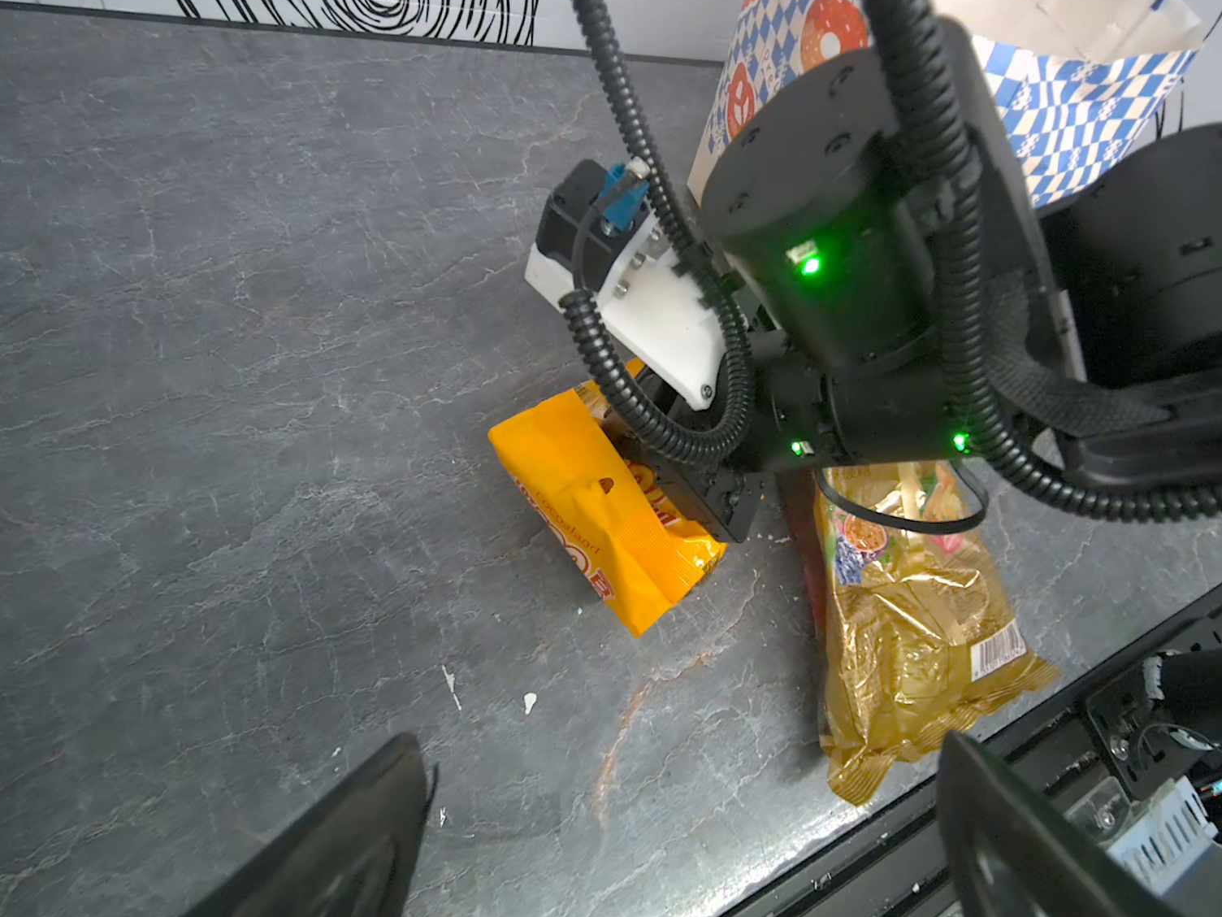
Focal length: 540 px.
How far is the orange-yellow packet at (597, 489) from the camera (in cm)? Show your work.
Physical span ≈ 12.0 cm
Opposite edges: (531, 408), (683, 596)
Span in pixels = √((683 − 531)² + (596 − 408)²) = 242 px
Distance from the camera = focal length × physical span / span in pixels = 540 × 12.0 / 242 = 26.8 cm
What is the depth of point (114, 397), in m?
0.321
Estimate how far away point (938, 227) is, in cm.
11.7
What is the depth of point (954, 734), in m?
0.090
